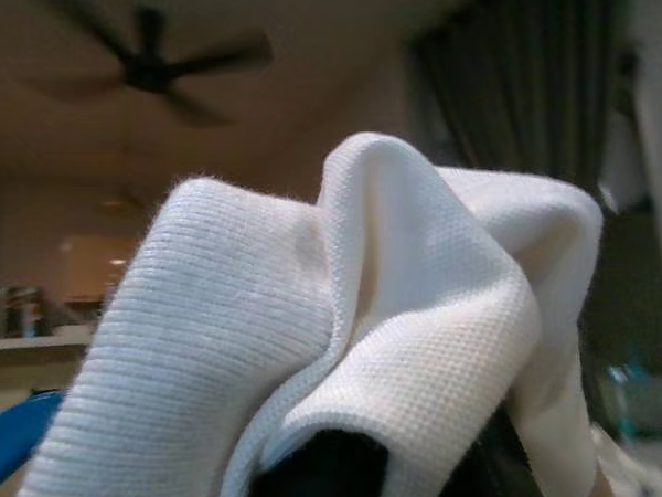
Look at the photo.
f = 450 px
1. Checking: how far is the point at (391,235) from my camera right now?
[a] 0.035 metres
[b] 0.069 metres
[b] 0.069 metres
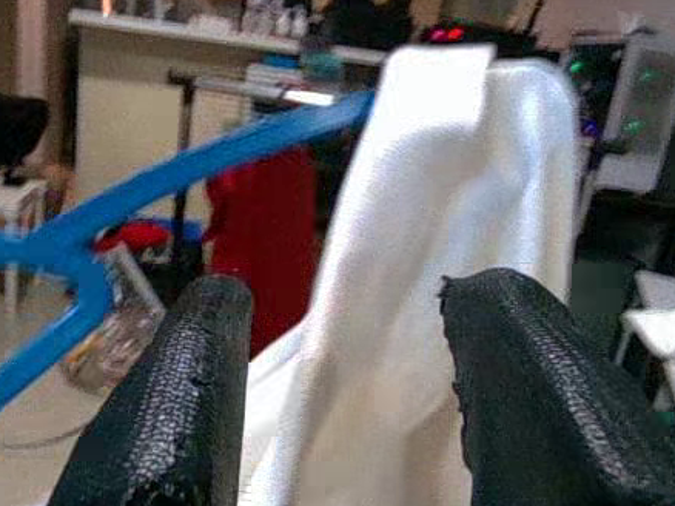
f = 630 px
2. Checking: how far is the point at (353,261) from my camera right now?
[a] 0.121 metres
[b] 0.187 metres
[a] 0.121 metres
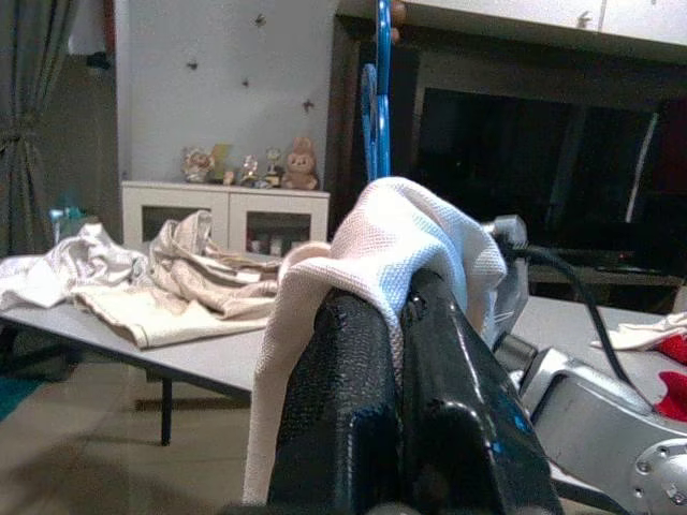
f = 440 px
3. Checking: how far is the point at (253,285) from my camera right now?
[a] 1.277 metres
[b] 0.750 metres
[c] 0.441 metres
[b] 0.750 metres
